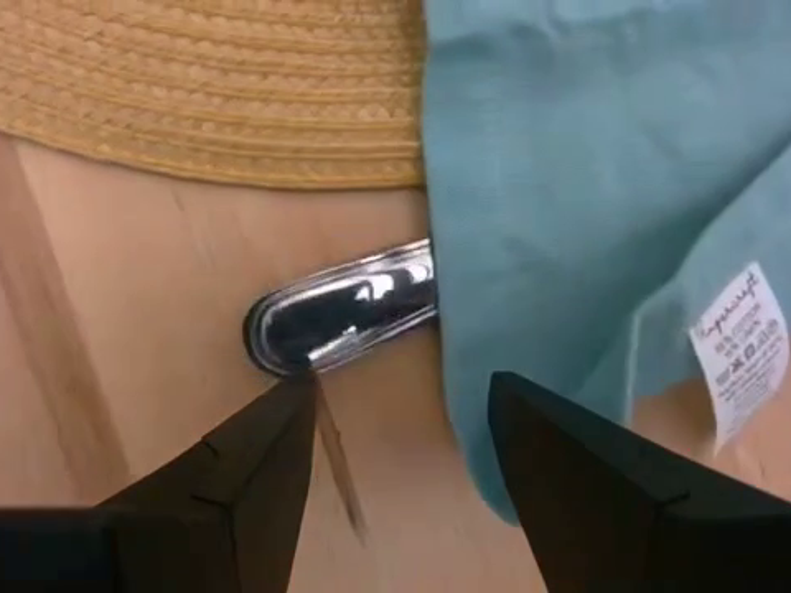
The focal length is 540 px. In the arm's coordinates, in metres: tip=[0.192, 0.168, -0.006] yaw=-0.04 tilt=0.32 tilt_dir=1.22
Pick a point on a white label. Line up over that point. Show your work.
White label: at (740, 343)
Where the gripper would land: (399, 387)
Offset right in the image ~ 0.076 m
Offset up in the image ~ 0.010 m
Image right, in the arm's axes = (cos(yaw), sin(yaw)) = (cos(-0.04), sin(-0.04)) = (0.999, -0.040)
Image up, in the arm's axes = (-sin(yaw), cos(yaw)) = (0.040, 0.999)
Move = offset right * image right + offset up * image up = 0.076 * (0.999, -0.040) + 0.010 * (0.040, 0.999) = (0.076, 0.007) m
Goal = tip + move = (0.192, 0.168) + (0.076, 0.007) = (0.268, 0.175) m
Length of the move = sqrt(0.076**2 + 0.007**2) = 0.076 m
Lined up to begin with (within 0.02 m)? 0.076 >= 0.02, so no
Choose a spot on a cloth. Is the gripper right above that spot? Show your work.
Cloth: at (650, 129)
Where the gripper would land: (399, 387)
Offset right in the image ~ 0.056 m
Offset up in the image ~ 0.056 m
Image right, in the arm's axes = (cos(yaw), sin(yaw)) = (cos(-0.04), sin(-0.04)) = (0.999, -0.040)
Image up, in the arm's axes = (-sin(yaw), cos(yaw)) = (0.040, 0.999)
Move = offset right * image right + offset up * image up = 0.056 * (0.999, -0.040) + 0.056 * (0.040, 0.999) = (0.058, 0.054) m
Goal = tip + move = (0.192, 0.168) + (0.058, 0.054) = (0.250, 0.222) m
Length of the move = sqrt(0.058**2 + 0.054**2) = 0.079 m
Lined up (within 0.02 m)? 0.079 >= 0.02, so no
